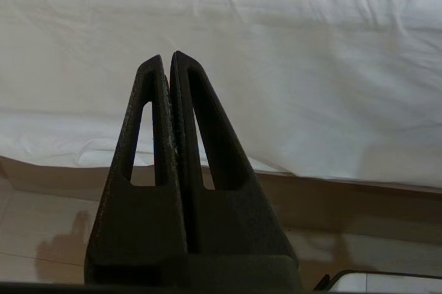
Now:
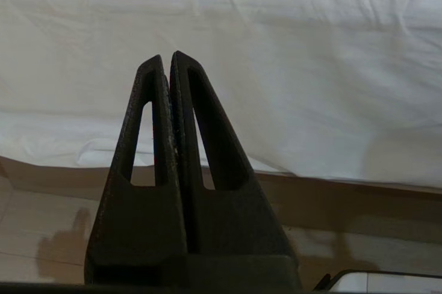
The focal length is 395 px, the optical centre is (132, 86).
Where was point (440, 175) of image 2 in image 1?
[438, 175]
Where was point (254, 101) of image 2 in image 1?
[253, 101]
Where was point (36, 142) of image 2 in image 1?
[36, 142]
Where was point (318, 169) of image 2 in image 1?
[317, 169]
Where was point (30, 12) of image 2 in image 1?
[31, 13]
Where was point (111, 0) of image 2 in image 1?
[111, 0]
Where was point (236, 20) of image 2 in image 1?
[236, 21]
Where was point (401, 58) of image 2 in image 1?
[398, 58]
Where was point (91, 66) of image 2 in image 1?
[91, 66]
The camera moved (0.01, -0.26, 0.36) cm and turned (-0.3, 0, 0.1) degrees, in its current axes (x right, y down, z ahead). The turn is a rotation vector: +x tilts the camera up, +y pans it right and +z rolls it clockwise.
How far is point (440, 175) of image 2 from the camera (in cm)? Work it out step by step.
Match in image 1: (438, 175)
Lens distortion: small
Without the rotation = (438, 175) rotated by (0.3, 0, -0.1) degrees = (438, 172)
Disparity in y = 172 − 175 = -3 px, too small to triangulate
Depth by eye ≈ 44.7 cm
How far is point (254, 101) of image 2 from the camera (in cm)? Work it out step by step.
Match in image 1: (253, 101)
Lens distortion: small
Without the rotation = (253, 101) rotated by (0.3, 0, -0.1) degrees = (253, 99)
Disparity in y = 99 − 101 = -2 px, too small to triangulate
Depth by eye ≈ 43.4 cm
